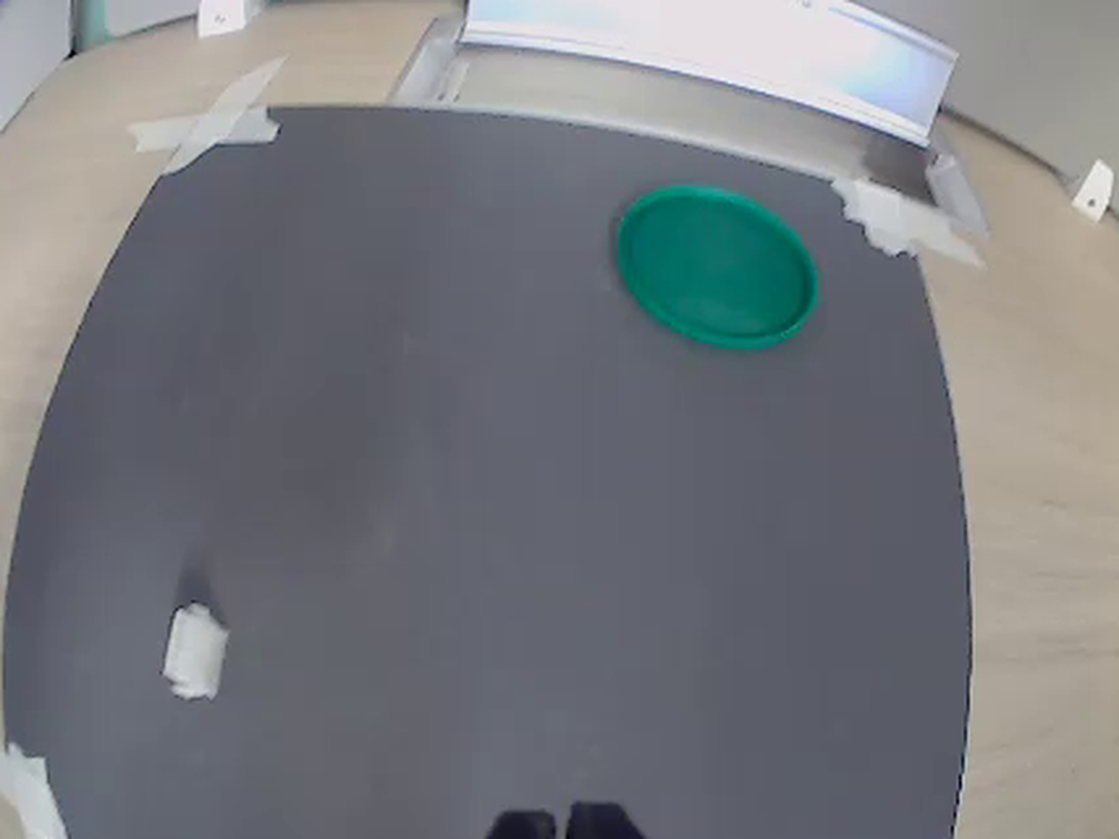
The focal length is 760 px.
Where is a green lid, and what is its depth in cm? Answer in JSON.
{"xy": [714, 266], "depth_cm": 30.2}
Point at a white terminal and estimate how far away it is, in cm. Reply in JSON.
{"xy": [197, 648], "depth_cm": 18.9}
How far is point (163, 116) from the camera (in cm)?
31.4
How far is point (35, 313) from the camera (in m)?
0.243
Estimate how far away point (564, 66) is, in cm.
37.9
